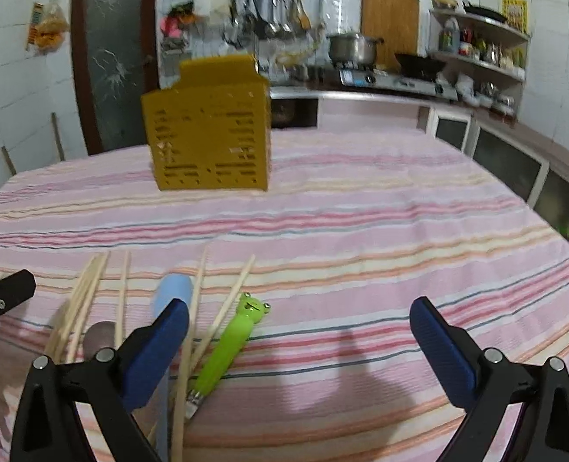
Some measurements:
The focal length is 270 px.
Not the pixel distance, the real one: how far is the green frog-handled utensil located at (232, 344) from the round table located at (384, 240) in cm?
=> 16.6
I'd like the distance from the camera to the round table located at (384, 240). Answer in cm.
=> 24.2
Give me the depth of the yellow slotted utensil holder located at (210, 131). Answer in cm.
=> 28.6
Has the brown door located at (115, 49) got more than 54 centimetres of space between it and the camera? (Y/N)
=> Y
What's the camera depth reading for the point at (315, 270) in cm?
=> 21.8
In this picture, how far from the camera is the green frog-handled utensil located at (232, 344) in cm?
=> 15.9
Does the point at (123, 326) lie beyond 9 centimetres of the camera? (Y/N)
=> Y
